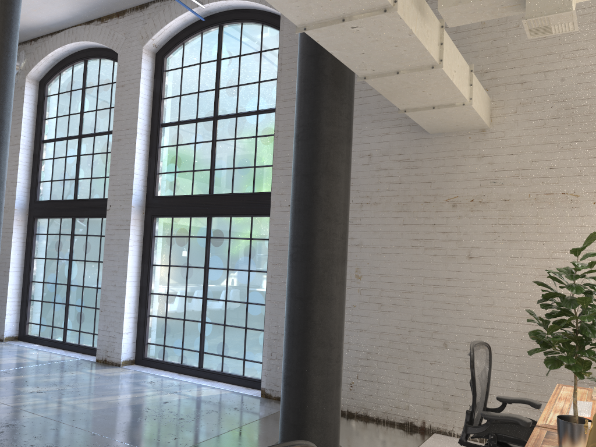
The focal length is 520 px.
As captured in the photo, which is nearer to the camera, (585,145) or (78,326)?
(585,145)

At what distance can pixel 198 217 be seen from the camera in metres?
7.32

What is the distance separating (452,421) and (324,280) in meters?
2.03

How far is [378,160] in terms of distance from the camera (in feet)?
18.4

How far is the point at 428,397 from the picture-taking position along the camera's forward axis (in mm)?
5139

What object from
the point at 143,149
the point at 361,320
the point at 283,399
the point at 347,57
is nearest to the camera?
the point at 347,57

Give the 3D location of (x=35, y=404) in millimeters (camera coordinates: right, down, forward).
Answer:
(-2739, 1811, 5391)

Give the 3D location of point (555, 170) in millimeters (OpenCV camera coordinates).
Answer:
(2348, -558, 4706)

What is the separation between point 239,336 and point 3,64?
5232 mm

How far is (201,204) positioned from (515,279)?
425 centimetres

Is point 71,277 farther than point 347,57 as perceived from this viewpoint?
Yes

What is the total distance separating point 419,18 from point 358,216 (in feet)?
9.09

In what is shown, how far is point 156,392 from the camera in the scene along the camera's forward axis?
6114 millimetres

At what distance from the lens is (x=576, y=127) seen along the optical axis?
465cm

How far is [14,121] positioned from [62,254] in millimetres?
2697

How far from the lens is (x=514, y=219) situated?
4856 mm

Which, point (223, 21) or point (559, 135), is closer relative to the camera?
point (559, 135)

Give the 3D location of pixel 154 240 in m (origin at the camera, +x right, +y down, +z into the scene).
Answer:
(-2.15, 0.14, 7.74)

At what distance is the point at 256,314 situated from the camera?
6674 mm

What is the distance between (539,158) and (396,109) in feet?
5.07

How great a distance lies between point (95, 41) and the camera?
8.35 metres

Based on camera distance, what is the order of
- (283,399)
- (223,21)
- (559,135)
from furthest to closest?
(223,21), (559,135), (283,399)

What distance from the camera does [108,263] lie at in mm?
7760
